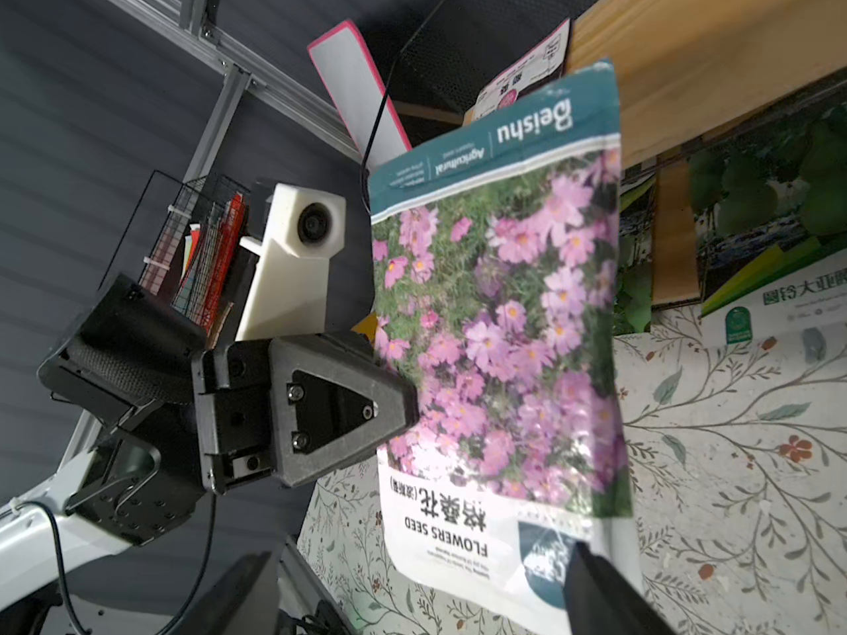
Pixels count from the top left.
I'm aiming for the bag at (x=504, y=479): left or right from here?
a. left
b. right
b
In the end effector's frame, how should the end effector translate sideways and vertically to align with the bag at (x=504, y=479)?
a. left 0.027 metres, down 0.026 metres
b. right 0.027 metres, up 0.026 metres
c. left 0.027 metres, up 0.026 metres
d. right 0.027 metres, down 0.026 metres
d
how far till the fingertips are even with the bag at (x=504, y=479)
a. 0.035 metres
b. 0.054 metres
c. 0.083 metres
b
